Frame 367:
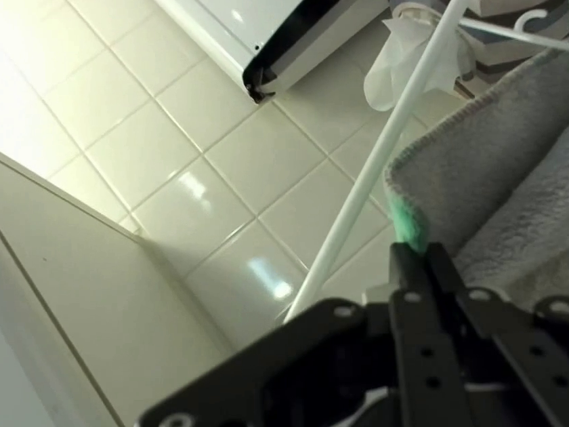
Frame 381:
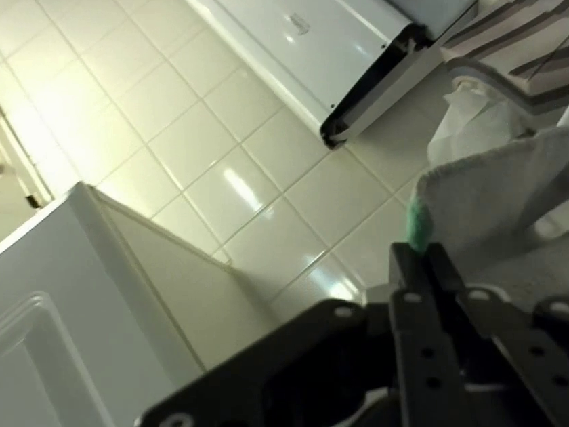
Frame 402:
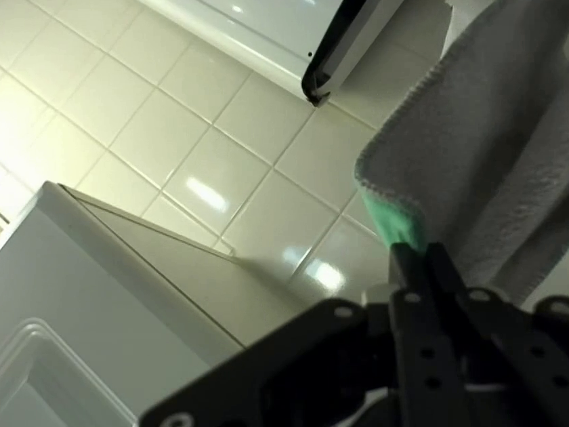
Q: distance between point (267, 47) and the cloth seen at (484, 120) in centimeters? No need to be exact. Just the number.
44
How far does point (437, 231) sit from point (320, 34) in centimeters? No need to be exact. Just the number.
41
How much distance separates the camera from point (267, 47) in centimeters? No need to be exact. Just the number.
57
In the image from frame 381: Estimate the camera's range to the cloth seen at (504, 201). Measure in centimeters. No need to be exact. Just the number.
17
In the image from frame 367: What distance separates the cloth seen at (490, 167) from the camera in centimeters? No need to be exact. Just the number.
17
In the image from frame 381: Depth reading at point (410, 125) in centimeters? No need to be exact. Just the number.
68
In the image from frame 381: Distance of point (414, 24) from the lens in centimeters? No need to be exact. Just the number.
58
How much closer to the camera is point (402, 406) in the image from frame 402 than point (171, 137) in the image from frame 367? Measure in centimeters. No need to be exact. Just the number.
56
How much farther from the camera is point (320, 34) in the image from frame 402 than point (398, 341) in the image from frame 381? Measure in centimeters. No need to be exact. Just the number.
44
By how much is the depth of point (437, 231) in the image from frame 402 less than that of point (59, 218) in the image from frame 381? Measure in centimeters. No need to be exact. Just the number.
23
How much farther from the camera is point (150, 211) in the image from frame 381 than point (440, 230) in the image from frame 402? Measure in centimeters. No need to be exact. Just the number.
59
